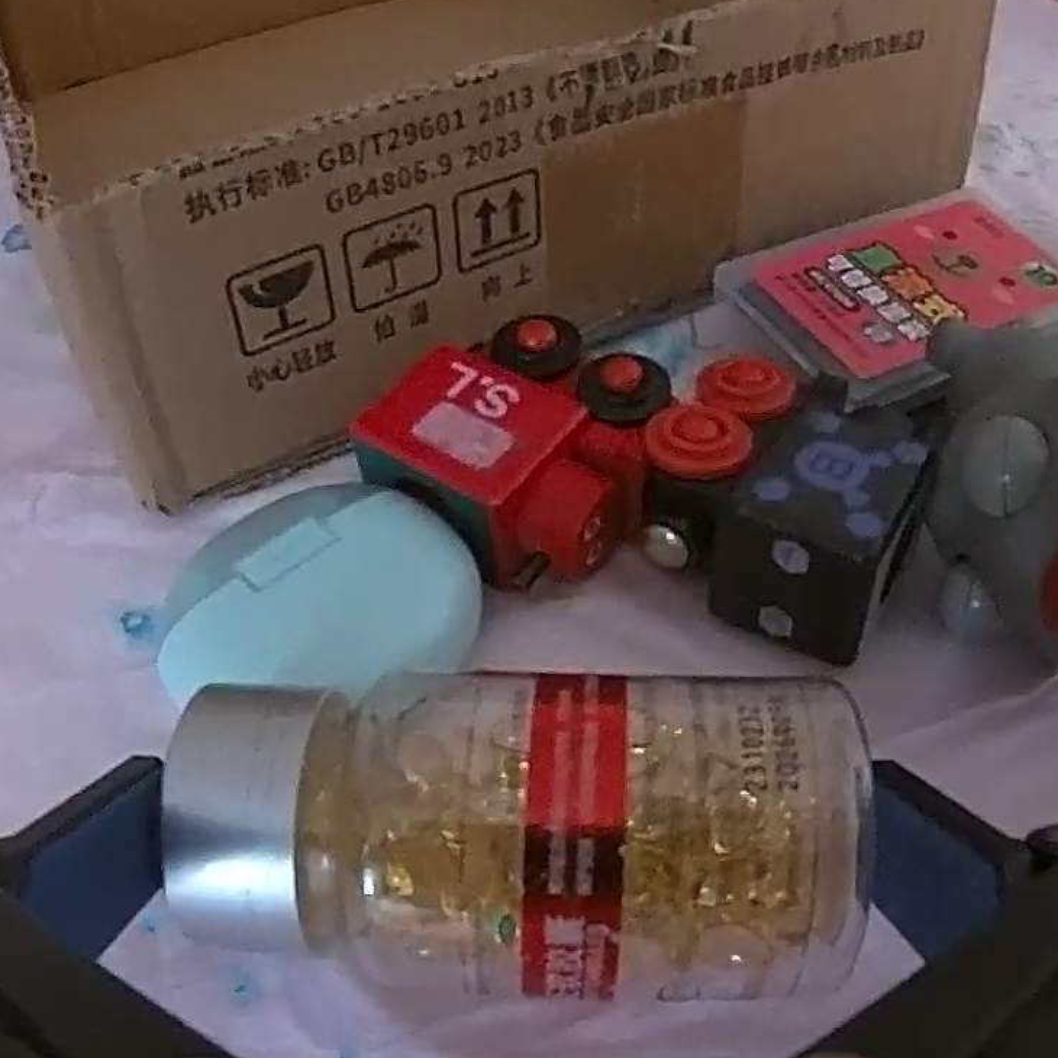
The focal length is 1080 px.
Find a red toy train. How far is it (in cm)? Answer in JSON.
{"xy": [531, 452], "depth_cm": 19.3}
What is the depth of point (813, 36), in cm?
22.6
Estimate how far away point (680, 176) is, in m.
0.233
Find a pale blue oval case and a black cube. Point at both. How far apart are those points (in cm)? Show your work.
Pale blue oval case: pixel (322, 606), depth ≈ 17.6 cm
Black cube: pixel (821, 539), depth ≈ 16.9 cm
Offset across the image ≈ 8.2 cm
Depth offset = 17.6 - 16.9 = 0.7 cm
Distance = sqrt(offset across the image^2 + depth offset^2) = sqrt(8.2^2 + 0.7^2) = 8.2 cm
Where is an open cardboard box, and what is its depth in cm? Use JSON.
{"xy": [471, 178], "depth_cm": 20.3}
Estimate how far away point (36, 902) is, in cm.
9.8
